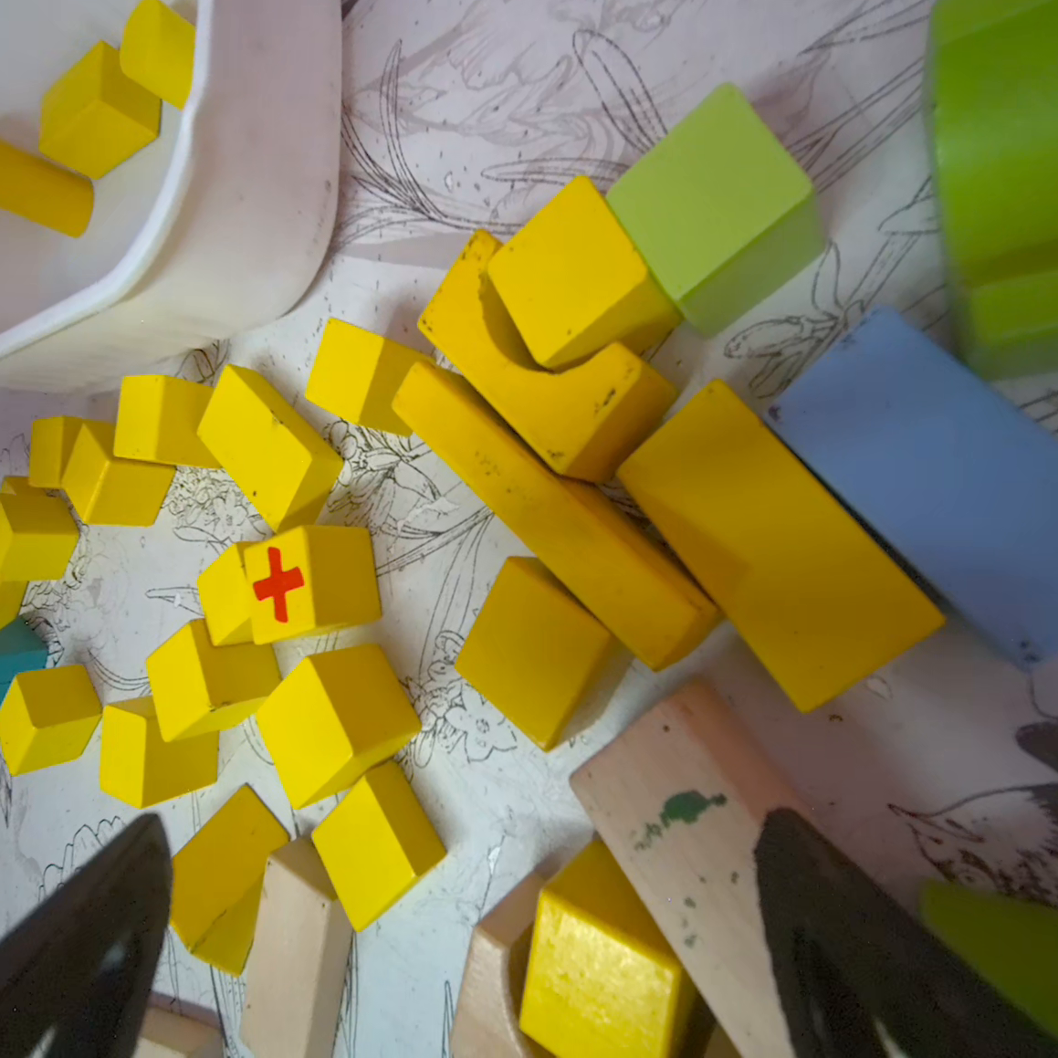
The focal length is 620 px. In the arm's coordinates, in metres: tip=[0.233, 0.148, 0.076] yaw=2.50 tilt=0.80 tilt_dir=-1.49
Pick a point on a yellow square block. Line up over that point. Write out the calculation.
Yellow square block: pixel (376, 839)
Going straight down, the gripper lands at: (578, 777)
Offset right in the image ≈ -0.069 m
Offset up in the image ≈ -0.031 m
Image right, in the arm's axes = (cos(yaw), sin(yaw)) = (cos(2.50), sin(2.50)) = (-0.801, 0.598)
Image up, in the arm's axes = (-sin(yaw), cos(yaw)) = (-0.598, -0.801)
Move = offset right · image right + offset up · image up = -0.069 · (-0.801, 0.598) + (-0.031) · (-0.598, -0.801) = (0.074, -0.016) m
Target = tip + move = (0.233, 0.148) + (0.074, -0.016) = (0.307, 0.132) m
Distance to move = √(0.074² + (-0.016)²) = 0.076 m
Lined up already (within 0.02 m)? 0.076 ≥ 0.02, so no
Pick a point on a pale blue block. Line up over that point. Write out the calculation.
Pale blue block: pixel (1009, 523)
Going straight down, the gripper lands at: (578, 777)
Offset right in the image ≈ 0.073 m
Offset up in the image ≈ 0.047 m
Image right, in the arm's axes = (cos(yaw), sin(yaw)) = (cos(2.50), sin(2.50)) = (-0.801, 0.598)
Image up, in the arm's axes = (-sin(yaw), cos(yaw)) = (-0.598, -0.801)
Move = offset right · image right + offset up · image up = 0.073 · (-0.801, 0.598) + 0.047 · (-0.598, -0.801) = (-0.087, 0.006) m
Target = tip + move = (0.233, 0.148) + (-0.087, 0.006) = (0.146, 0.154) m
Distance to move = √((-0.087)² + 0.006²) = 0.087 m
Lined up already (within 0.02 m)? 0.087 ≥ 0.02, so no
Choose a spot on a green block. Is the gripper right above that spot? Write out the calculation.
Green block: pixel (717, 200)
Going straight down, the gripper lands at: (578, 777)
Offset right in the image ≈ 0.032 m
Offset up in the image ≈ 0.108 m
Image right, in the arm's axes = (cos(yaw), sin(yaw)) = (cos(2.50), sin(2.50)) = (-0.801, 0.598)
Image up, in the arm's axes = (-sin(yaw), cos(yaw)) = (-0.598, -0.801)
Move = offset right · image right + offset up · image up = 0.032 · (-0.801, 0.598) + 0.108 · (-0.598, -0.801) = (-0.090, -0.067) m
Target = tip + move = (0.233, 0.148) + (-0.090, -0.067) = (0.143, 0.081) m
Distance to move = √((-0.090)² + (-0.067)²) = 0.112 m
Lined up (within 0.02 m)? 0.112 ≥ 0.02, so no
